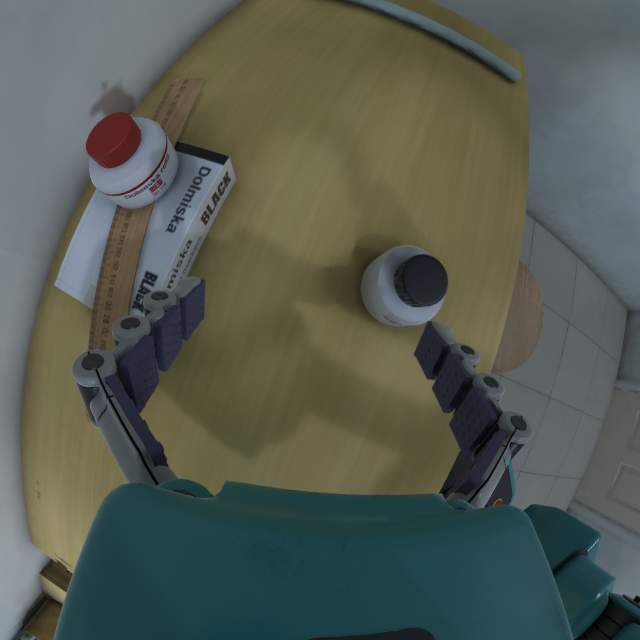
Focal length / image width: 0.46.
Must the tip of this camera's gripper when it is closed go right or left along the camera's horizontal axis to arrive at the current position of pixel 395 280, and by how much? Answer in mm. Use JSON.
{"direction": "right", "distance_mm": 54}

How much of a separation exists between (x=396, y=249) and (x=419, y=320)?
55 millimetres

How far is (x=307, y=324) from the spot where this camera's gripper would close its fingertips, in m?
0.090

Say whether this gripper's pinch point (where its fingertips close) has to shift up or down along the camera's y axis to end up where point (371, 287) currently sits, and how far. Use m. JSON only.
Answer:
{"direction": "up", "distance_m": 0.023}

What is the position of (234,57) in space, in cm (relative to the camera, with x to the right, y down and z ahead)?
(-9.9, -30.4, 23.5)

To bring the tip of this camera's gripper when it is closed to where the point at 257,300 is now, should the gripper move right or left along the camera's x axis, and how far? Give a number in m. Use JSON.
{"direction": "left", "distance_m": 0.049}

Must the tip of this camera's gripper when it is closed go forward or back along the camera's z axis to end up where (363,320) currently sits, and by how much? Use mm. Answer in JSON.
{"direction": "forward", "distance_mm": 95}

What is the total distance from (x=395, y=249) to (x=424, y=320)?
0.188 ft

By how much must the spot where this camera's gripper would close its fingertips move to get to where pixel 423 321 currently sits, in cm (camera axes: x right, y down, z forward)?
(8.0, 0.2, 6.3)

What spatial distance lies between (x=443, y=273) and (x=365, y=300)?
0.069m

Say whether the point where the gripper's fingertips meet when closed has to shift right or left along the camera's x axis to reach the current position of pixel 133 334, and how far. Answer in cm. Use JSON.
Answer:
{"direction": "left", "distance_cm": 6.2}

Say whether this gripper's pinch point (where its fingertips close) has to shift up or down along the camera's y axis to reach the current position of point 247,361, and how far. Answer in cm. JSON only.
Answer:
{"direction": "down", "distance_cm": 3.4}

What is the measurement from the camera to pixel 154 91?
22.4 centimetres

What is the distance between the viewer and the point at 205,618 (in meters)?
0.020

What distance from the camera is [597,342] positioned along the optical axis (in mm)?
1190

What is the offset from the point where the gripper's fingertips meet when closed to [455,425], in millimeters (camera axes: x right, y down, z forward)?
(58, 45, -41)

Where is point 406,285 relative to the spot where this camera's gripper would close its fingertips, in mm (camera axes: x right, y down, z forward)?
(58, -22, 37)

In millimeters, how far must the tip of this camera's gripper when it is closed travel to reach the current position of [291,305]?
92

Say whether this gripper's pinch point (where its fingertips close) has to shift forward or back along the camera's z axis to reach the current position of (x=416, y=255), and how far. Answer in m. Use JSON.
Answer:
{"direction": "forward", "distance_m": 0.039}

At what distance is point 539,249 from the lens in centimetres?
113.3
